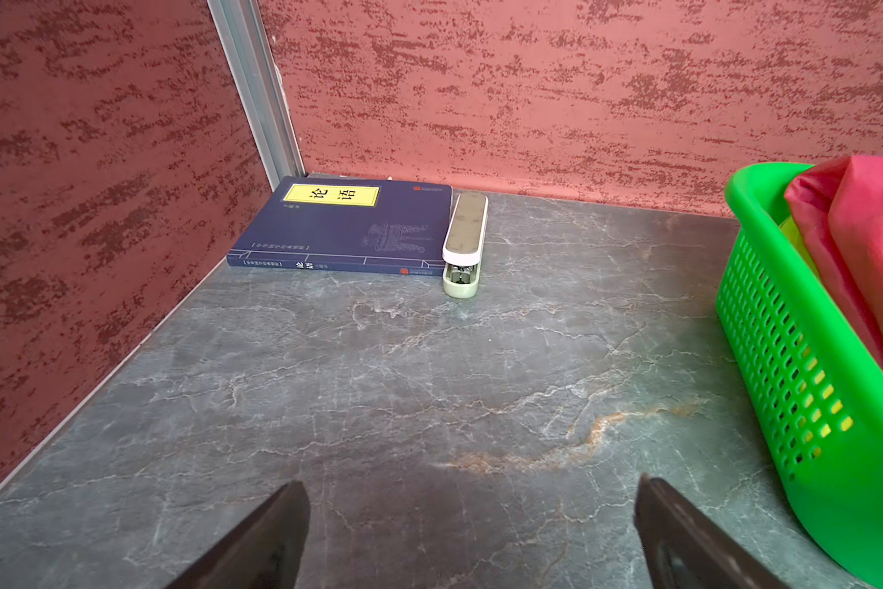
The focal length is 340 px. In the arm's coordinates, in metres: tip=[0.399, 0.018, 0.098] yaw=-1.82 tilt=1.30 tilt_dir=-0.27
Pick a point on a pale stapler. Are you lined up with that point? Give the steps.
Pale stapler: pixel (463, 237)
Where the gripper would land if lowered vertically: (461, 576)
Offset right in the image ~ -0.004 m
Offset up in the image ~ 0.195 m
Image right, in the arm's axes = (cos(yaw), sin(yaw)) = (cos(-1.82), sin(-1.82)) = (-0.247, -0.969)
Image up, in the arm's axes = (-sin(yaw), cos(yaw)) = (0.969, -0.247)
Move = offset right * image right + offset up * image up = -0.004 * (-0.247, -0.969) + 0.195 * (0.969, -0.247) = (0.190, -0.044) m
New position = tip + move = (0.399, 0.018) + (0.190, -0.044) = (0.589, -0.026) m
Distance to move = sqrt(0.190**2 + (-0.044)**2) = 0.195 m
Lined up (within 0.02 m)? 0.195 >= 0.02, so no
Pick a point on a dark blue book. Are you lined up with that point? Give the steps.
Dark blue book: pixel (346, 227)
Where the gripper would land if lowered vertically: (461, 576)
Offset right in the image ~ -0.114 m
Offset up in the image ~ 0.250 m
Image right, in the arm's axes = (cos(yaw), sin(yaw)) = (cos(-1.82), sin(-1.82)) = (-0.247, -0.969)
Image up, in the arm's axes = (-sin(yaw), cos(yaw)) = (0.969, -0.247)
Move = offset right * image right + offset up * image up = -0.114 * (-0.247, -0.969) + 0.250 * (0.969, -0.247) = (0.270, 0.049) m
New position = tip + move = (0.399, 0.018) + (0.270, 0.049) = (0.669, 0.067) m
Distance to move = sqrt(0.270**2 + 0.049**2) = 0.274 m
Lined up (within 0.02 m)? 0.274 >= 0.02, so no
